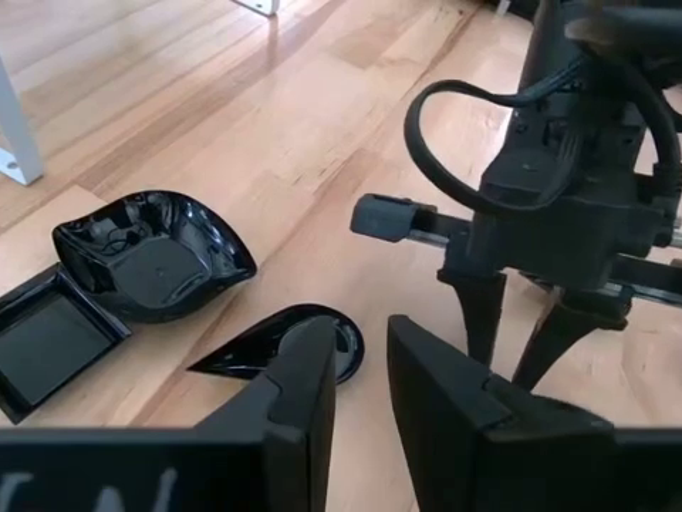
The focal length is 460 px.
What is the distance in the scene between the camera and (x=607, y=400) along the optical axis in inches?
11.48

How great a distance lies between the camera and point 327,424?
0.084 metres

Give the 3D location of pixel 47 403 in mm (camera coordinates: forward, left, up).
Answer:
(218, 145, -72)

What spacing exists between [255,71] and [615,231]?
1.150ft

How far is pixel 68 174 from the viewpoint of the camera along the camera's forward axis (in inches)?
11.93

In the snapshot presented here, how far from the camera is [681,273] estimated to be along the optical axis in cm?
19.1

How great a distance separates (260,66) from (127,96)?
0.410 feet

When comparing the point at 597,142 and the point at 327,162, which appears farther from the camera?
the point at 327,162

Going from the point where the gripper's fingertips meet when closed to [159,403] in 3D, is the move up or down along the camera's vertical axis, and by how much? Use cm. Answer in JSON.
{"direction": "down", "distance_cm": 5.5}

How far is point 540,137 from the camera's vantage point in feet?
0.637

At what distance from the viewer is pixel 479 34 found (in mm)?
560

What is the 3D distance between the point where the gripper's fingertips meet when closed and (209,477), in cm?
7.7

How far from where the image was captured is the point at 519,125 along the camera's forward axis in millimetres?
202

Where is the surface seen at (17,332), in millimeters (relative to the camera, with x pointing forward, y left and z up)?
(231, 169, -40)

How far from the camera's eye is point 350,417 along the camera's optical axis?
0.249 m

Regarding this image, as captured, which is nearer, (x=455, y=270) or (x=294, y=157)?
(x=455, y=270)

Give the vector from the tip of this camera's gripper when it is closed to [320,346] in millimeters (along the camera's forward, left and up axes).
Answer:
(-23, 9, 3)

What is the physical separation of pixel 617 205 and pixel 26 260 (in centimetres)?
29.5

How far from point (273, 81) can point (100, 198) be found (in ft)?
0.637

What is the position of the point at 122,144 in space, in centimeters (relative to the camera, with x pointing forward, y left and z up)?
(33.0, 16.0, 8.2)

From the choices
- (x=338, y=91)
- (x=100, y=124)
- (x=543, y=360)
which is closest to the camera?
(x=543, y=360)

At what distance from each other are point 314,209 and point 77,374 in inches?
7.18

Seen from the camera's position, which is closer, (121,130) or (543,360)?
(543,360)

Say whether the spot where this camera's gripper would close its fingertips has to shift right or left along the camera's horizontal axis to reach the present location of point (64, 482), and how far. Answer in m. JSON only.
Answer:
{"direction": "left", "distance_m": 0.027}

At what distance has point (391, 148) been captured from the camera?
0.393 m

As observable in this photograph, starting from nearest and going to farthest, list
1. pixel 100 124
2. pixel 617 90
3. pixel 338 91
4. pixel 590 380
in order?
pixel 617 90 → pixel 590 380 → pixel 100 124 → pixel 338 91

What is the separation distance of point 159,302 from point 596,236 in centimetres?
20.1
